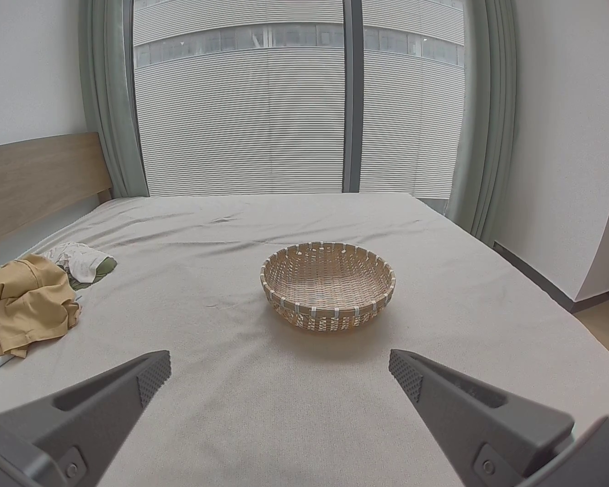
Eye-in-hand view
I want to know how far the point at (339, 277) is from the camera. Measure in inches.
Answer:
~23.1 in
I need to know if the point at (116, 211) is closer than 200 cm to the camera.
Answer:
yes
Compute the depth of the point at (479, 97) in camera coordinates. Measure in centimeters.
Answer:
~109.5 cm
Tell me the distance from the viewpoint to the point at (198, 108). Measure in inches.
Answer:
~49.0 in
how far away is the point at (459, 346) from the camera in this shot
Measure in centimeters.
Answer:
~38.2 cm
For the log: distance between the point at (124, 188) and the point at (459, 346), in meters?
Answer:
~1.816 m
